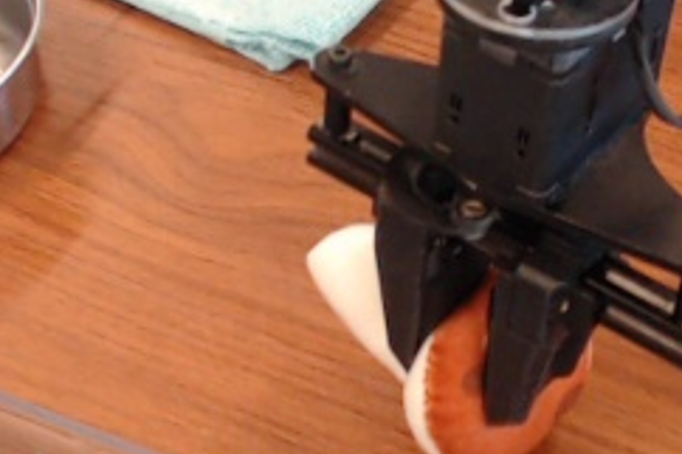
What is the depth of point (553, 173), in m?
0.34
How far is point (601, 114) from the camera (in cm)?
34.8
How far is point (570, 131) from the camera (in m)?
0.34
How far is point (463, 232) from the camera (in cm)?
36.8
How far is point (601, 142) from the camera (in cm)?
35.6
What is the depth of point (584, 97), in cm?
33.6
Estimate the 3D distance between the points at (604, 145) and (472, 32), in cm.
5.5
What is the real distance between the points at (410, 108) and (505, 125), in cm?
3.2
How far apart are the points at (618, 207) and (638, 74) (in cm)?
3.1
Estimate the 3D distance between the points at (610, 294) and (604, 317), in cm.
0.7
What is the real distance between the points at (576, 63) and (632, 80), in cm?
3.3
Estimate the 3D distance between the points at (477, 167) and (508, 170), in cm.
0.8
